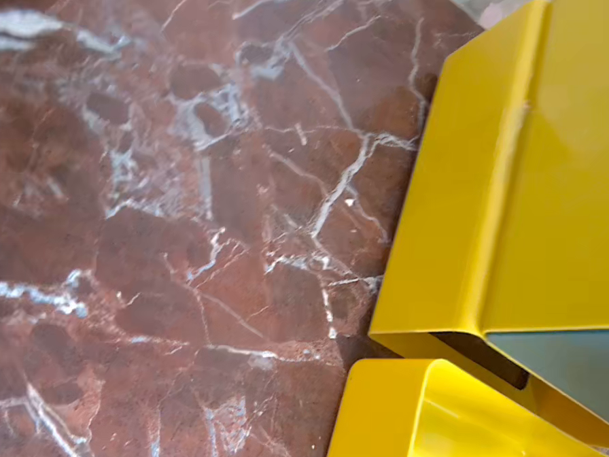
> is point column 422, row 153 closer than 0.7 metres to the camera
Yes
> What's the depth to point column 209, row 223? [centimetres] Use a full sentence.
Point column 209, row 223 lies at roughly 23.9 centimetres from the camera.
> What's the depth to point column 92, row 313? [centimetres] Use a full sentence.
Measured from the camera, point column 92, row 313 is 19.5 centimetres away.
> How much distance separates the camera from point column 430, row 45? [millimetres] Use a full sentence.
The distance between the lens and point column 430, row 45 is 373 millimetres.
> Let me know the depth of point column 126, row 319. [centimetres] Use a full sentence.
The camera sees point column 126, row 319 at a depth of 20.4 centimetres.
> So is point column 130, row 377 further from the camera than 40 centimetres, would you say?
No
